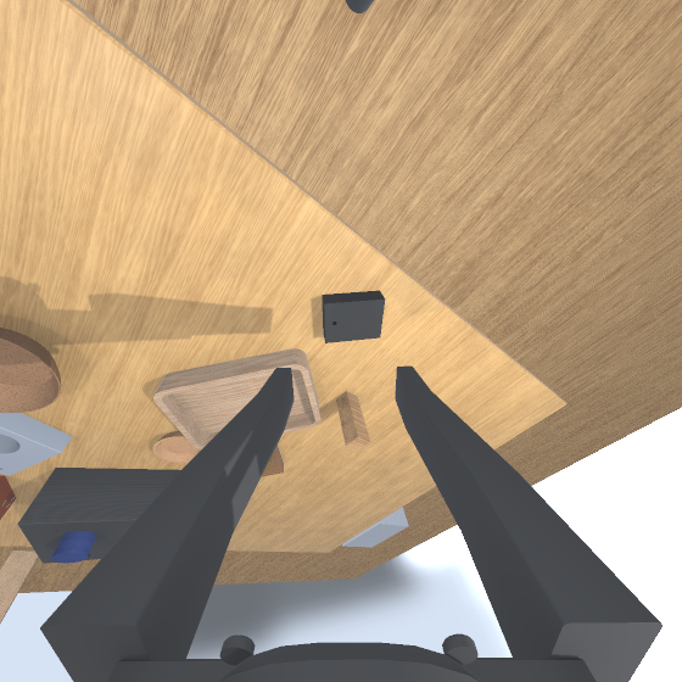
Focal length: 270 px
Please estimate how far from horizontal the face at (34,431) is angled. Around 90°
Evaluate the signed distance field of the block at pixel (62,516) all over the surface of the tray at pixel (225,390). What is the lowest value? Around 4 in
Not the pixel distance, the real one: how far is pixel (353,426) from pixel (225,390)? Around 6 in
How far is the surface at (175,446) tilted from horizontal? Around 2°
